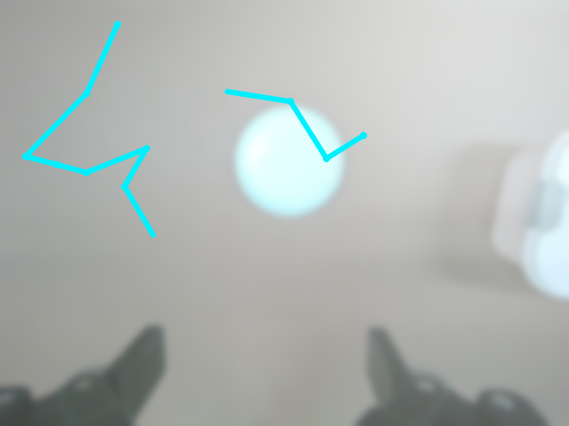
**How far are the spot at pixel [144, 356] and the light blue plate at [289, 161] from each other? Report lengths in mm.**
roughly 500 mm

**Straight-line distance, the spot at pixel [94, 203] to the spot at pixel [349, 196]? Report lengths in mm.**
roughly 469 mm

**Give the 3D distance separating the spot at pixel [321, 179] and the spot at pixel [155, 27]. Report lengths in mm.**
roughly 391 mm

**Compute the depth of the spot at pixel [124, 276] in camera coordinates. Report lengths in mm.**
roughly 650 mm

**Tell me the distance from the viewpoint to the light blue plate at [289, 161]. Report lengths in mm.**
roughly 603 mm

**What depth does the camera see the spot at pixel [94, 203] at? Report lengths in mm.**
roughly 635 mm

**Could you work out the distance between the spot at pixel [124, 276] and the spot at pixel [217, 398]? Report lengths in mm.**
roughly 298 mm

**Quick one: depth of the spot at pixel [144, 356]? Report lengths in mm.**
roughly 129 mm

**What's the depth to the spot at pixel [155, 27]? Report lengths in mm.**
roughly 592 mm

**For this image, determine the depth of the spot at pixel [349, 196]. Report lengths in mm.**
roughly 612 mm

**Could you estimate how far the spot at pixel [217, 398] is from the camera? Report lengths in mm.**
roughly 672 mm

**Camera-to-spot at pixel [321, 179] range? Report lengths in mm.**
roughly 603 mm

